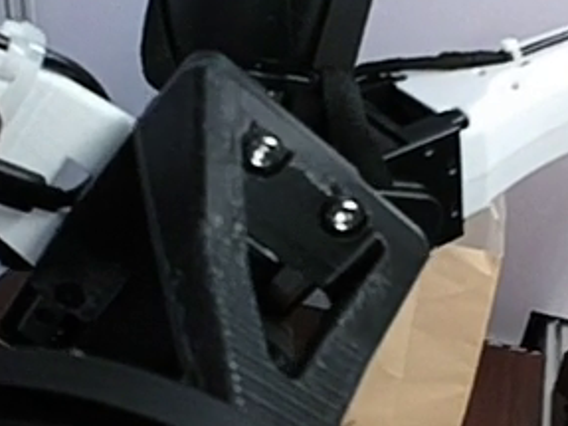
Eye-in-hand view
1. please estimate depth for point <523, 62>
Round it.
0.30 meters
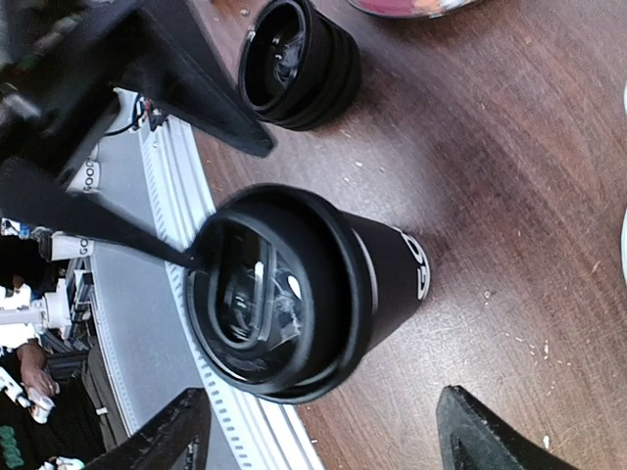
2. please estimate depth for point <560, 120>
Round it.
0.15 meters
